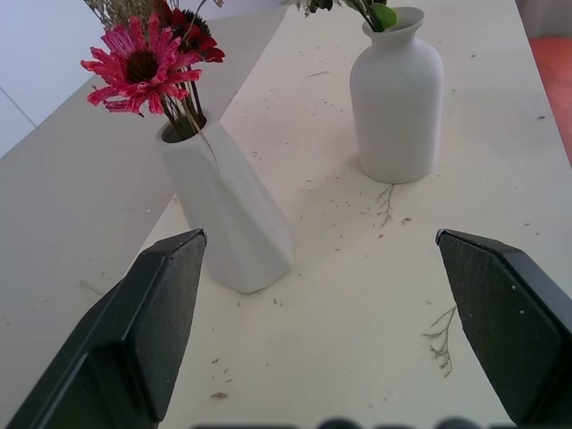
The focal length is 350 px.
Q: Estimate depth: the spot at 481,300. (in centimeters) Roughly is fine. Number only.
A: 8
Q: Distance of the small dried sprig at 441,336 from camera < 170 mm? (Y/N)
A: N
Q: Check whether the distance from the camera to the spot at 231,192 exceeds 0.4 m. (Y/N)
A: N
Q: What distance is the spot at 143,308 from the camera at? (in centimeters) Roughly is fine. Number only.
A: 6
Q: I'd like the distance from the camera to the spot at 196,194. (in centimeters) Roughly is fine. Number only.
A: 22
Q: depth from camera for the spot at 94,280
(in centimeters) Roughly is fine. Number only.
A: 35
